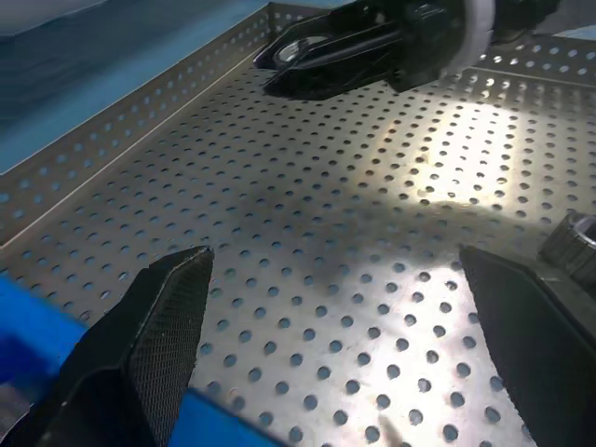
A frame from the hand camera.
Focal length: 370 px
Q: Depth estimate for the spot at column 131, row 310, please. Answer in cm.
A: I'd say 7 cm.
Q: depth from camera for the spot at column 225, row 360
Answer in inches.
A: Its depth is about 7 in.
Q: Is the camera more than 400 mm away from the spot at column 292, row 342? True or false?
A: False
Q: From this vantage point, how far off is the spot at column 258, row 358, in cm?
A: Looks like 18 cm.
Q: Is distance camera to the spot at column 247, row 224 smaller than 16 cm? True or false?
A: False
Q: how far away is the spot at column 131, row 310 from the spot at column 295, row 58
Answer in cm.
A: The distance is about 15 cm.
